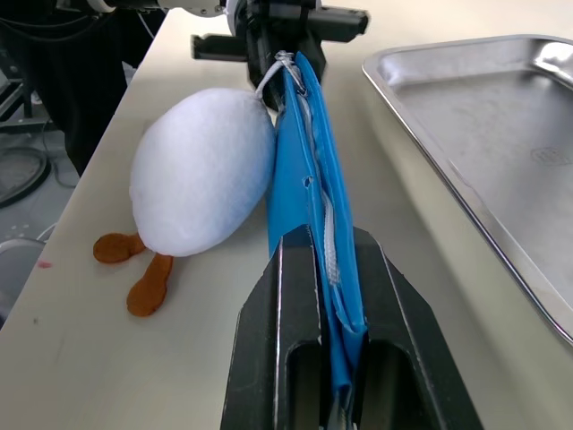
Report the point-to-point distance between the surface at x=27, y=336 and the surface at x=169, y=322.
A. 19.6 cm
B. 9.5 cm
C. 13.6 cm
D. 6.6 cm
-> D.
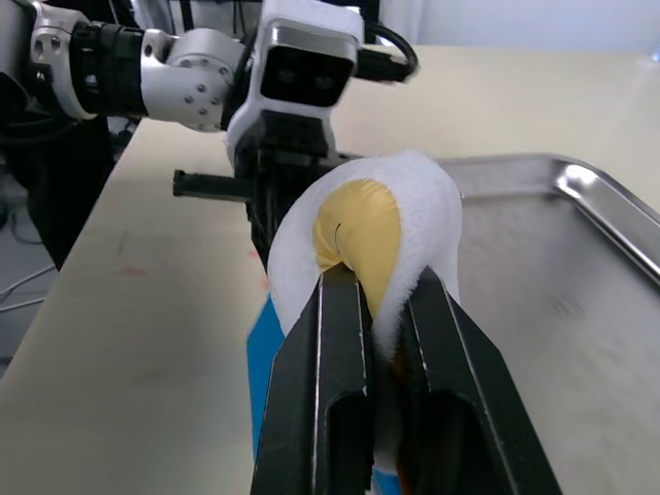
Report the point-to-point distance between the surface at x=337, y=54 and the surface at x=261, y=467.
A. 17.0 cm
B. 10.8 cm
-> A.
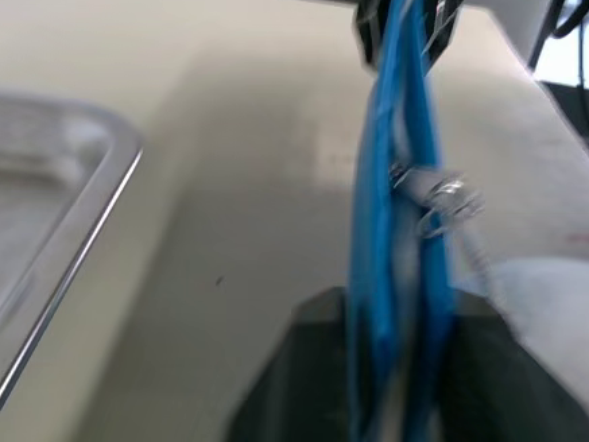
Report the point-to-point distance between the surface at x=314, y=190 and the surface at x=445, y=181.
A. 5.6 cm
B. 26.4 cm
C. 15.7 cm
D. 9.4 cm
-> C.
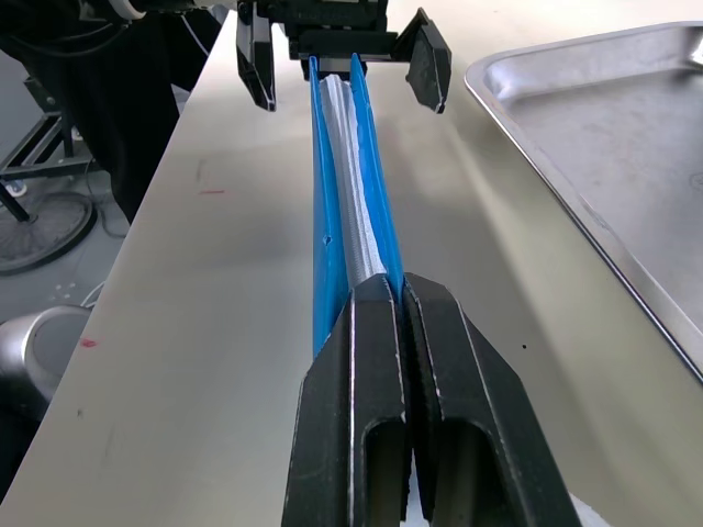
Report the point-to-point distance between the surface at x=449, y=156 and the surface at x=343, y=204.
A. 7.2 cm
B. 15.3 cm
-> B.
